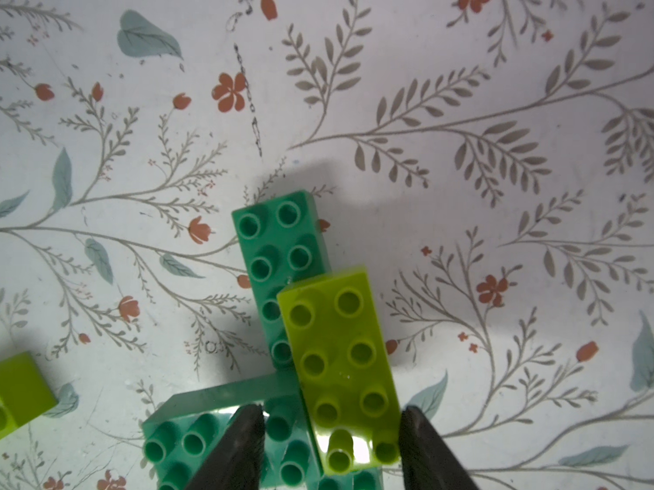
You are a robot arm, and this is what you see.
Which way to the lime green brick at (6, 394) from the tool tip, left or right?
Left, that's it.

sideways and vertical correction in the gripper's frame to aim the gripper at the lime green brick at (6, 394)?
The gripper should go 15.8 cm left and 3.1 cm down.

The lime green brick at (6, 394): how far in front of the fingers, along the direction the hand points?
I'd say 3.5 cm.

